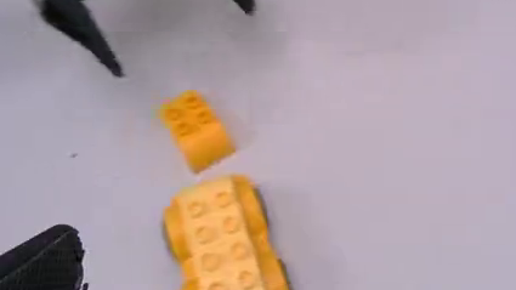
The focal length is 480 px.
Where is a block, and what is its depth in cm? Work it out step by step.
Location: (199, 134)
Edge pixels: (178, 97), (215, 162)
Size in the image = sqrt((215 - 178)^2 + (162 - 97)^2) = 75 px
Real size ≈ 5.5 cm
Depth = focal length * real size / size in the image = 480 * 5.5 / 75 = 35.2 cm
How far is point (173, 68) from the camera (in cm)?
39.0
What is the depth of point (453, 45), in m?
0.403
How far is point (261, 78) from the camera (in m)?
0.383
